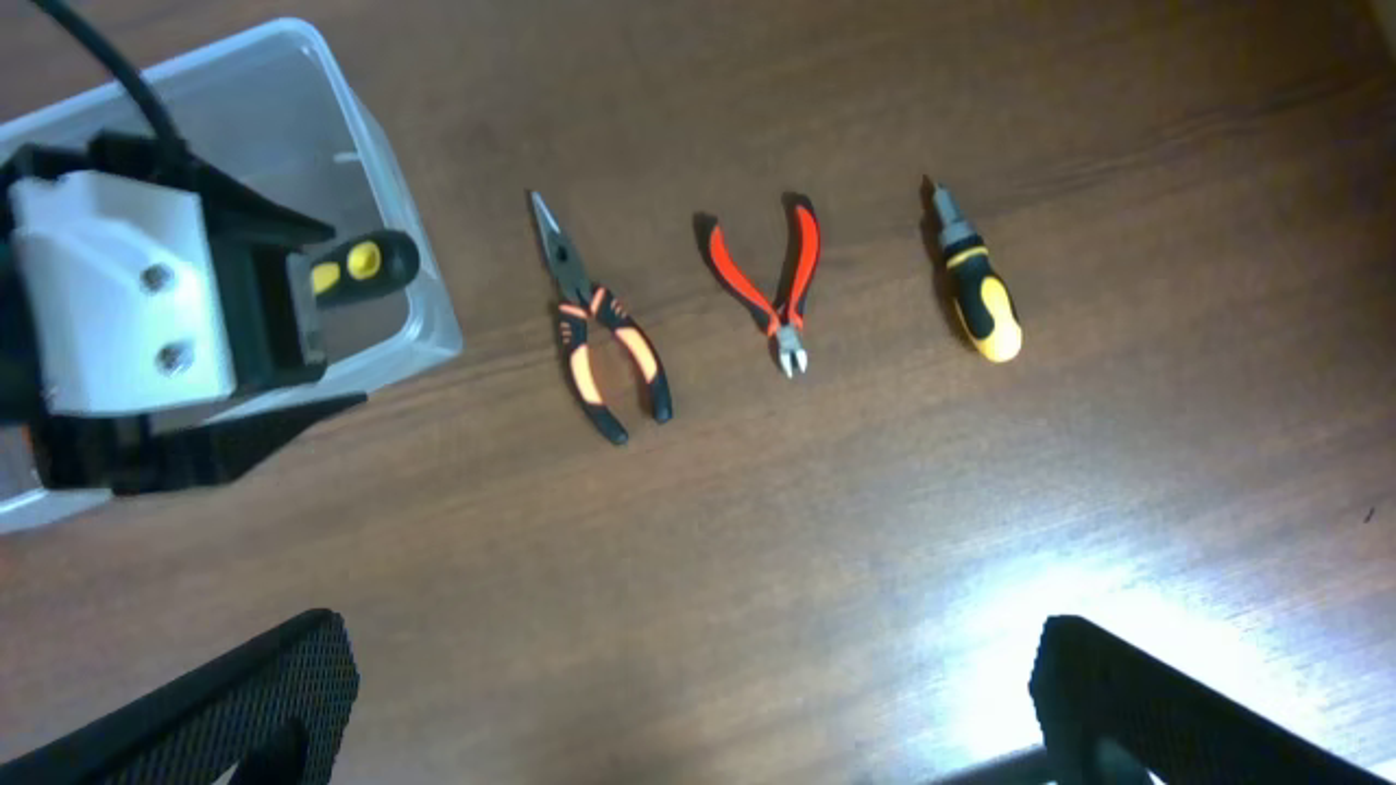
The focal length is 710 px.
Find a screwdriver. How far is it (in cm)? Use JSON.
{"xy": [987, 308], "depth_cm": 41.7}
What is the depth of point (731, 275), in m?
0.43
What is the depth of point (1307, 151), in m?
0.45
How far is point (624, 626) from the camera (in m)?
0.42
